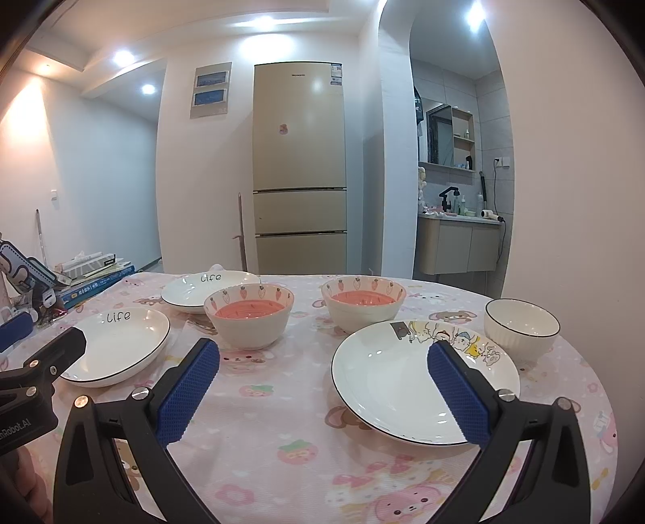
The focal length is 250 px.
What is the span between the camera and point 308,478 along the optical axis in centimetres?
13.5

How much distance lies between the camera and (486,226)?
1560mm

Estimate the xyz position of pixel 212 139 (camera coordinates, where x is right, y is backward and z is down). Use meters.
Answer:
(-0.827, -1.572, -0.989)

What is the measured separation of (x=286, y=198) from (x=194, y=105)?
4.090 feet

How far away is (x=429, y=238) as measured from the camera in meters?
1.560

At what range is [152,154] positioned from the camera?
2.949 meters

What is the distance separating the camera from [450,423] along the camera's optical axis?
17.3 centimetres

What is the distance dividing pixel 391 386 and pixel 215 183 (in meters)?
1.843

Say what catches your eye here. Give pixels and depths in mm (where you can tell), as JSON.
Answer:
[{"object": "white ribbed bowl", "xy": [521, 329]}, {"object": "pink cartoon cloth", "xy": [281, 423], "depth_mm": 189}, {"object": "cartoon plate", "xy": [398, 379], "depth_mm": 244}, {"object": "fridge", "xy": [300, 169], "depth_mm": 1270}]

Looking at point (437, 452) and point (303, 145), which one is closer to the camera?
point (437, 452)

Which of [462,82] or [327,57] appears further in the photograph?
[462,82]

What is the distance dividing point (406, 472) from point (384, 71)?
1.816 metres

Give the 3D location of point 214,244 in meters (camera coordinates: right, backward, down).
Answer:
(-0.825, -1.791, -0.193)

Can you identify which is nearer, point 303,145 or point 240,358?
point 240,358

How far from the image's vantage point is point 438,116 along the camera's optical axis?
1.675 m

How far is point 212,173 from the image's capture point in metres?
1.644

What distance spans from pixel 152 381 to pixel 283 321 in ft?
0.596

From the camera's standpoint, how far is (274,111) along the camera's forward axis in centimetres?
115.9
